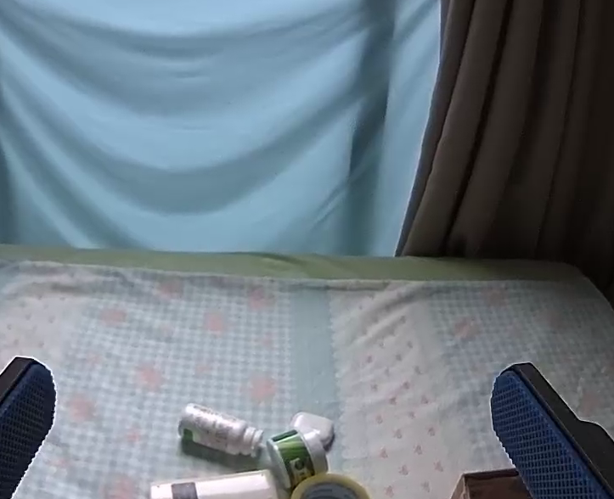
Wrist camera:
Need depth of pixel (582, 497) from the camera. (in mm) ~80 millimetres.
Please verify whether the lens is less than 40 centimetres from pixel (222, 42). No.
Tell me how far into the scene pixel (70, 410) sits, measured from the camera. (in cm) ~67.0 centimetres.
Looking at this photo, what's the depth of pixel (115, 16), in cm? ~98.1 centimetres.
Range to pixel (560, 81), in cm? ~90.2 centimetres.
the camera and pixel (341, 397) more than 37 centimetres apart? Yes.
